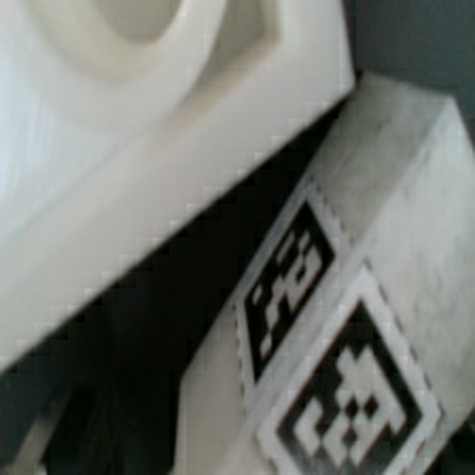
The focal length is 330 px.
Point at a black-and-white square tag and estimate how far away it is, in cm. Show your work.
Location: (359, 401)
Edges: (304, 358), (426, 440)
Size in the image = sqrt((426 - 304)**2 + (440 - 358)**2) = 147 px
True size ~ 2.6 cm
Depth = focal length * true size / size in the image = 330 * 2.6 / 147 = 5.8 cm
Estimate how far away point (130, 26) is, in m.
0.069
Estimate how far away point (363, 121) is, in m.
0.068
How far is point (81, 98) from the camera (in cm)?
4.6
